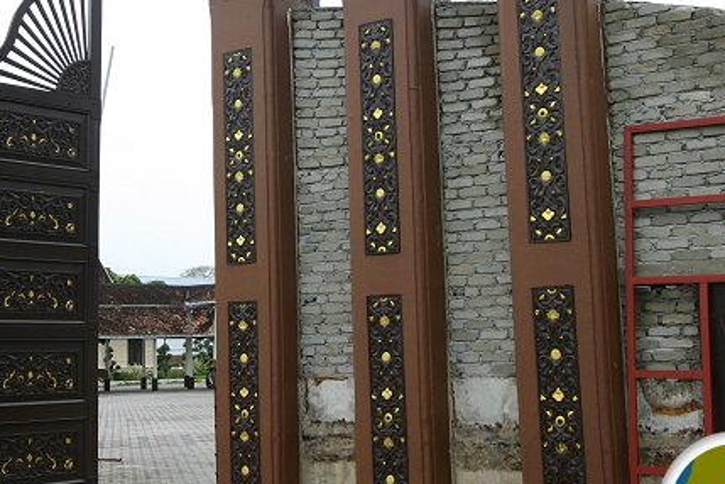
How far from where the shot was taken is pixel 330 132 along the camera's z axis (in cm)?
732

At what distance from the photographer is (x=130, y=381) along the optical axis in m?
39.6

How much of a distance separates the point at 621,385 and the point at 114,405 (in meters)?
23.9

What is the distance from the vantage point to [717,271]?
19.8 ft

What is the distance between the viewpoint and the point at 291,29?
7.48 m

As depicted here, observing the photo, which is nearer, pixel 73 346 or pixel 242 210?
pixel 242 210

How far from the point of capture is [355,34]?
714 centimetres

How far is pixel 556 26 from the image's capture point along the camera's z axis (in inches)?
253

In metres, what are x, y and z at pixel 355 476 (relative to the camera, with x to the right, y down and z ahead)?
(-0.05, 1.47, 7.03)

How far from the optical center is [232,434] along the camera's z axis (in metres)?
7.34

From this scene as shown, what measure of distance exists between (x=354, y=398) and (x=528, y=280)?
55.8 inches

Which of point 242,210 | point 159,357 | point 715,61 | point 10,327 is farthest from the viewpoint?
point 159,357

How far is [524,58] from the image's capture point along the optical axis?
6.55 meters

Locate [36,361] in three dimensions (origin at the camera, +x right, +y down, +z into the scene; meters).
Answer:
(-2.89, 1.06, 9.59)

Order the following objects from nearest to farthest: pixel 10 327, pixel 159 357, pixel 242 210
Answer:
1. pixel 242 210
2. pixel 10 327
3. pixel 159 357

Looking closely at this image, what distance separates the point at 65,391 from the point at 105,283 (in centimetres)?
3280

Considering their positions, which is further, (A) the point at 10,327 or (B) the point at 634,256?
(A) the point at 10,327

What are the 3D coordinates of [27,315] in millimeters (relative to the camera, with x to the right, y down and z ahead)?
(-2962, 655, 9560)

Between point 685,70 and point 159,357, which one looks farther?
point 159,357

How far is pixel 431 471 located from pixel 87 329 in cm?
454

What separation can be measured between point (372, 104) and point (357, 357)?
162 centimetres

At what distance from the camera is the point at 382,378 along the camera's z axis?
686 centimetres

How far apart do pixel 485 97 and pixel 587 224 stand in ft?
3.62
